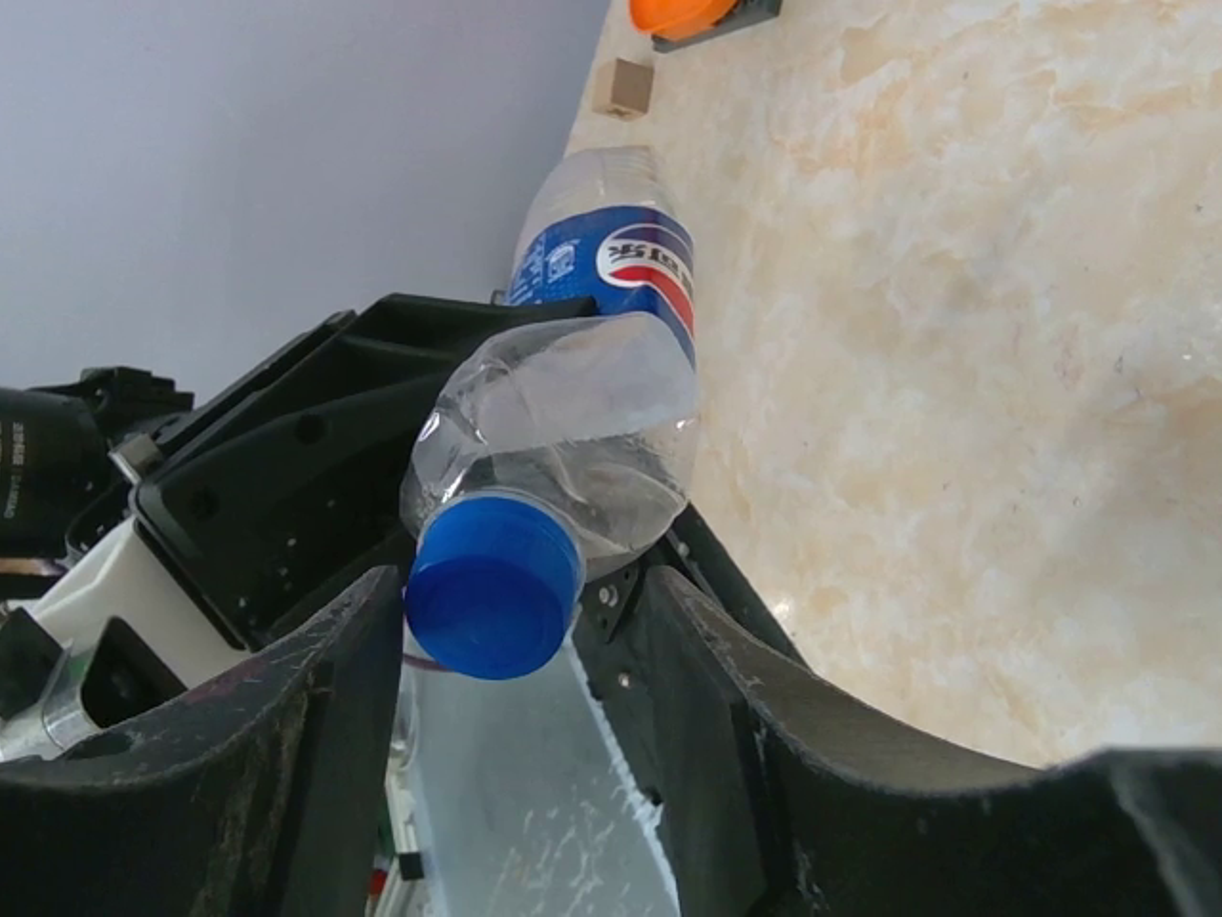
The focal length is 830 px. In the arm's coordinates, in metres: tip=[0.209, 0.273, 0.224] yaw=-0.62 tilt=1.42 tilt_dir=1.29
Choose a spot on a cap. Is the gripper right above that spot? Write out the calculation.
Cap: at (497, 585)
Where the gripper would land: (1199, 638)
Error right in the picture ≈ 0.016 m, after correcting for the viewing angle (in raw pixels, the point is left of the landing spot)
Error up in the picture ≈ -0.005 m, after correcting for the viewing angle (in raw pixels, the point is above the landing spot)
Picture right, in the arm's axes = (cos(yaw), sin(yaw)) = (cos(-0.62), sin(-0.62)) = (0.814, -0.581)
Picture up, in the arm's axes = (-sin(yaw), cos(yaw)) = (0.581, 0.814)
Move = error right × picture right + error up × picture up = 0.016 × (0.814, -0.581) + (-0.005) × (0.581, 0.814) = (0.010, -0.013) m
Target = tip + move = (0.209, 0.273) + (0.010, -0.013) = (0.219, 0.260) m
Length of the move = √(0.010² + (-0.013)²) = 0.016 m
Lined up (within 0.02 m)? 0.016 < 0.02, so yes
